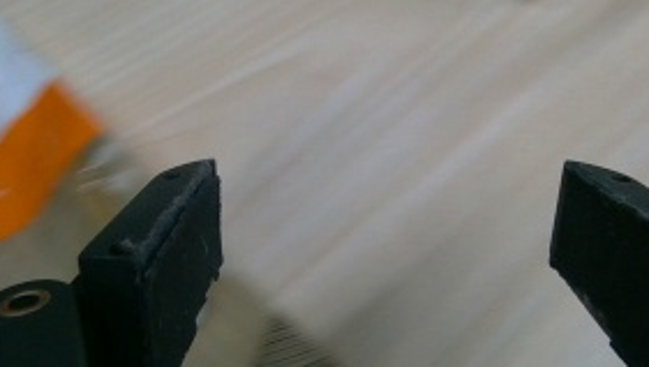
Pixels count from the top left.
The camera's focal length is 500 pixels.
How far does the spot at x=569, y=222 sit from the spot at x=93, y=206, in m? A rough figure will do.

I'd say 0.13 m.

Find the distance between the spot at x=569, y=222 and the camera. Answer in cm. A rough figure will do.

Looks like 9 cm.

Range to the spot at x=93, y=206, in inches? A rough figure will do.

It's roughly 6 in from the lens.

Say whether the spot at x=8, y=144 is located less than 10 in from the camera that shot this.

Yep

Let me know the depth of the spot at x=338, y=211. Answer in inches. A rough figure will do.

Its depth is about 7 in.

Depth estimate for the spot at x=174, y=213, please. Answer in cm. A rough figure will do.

8 cm, roughly.

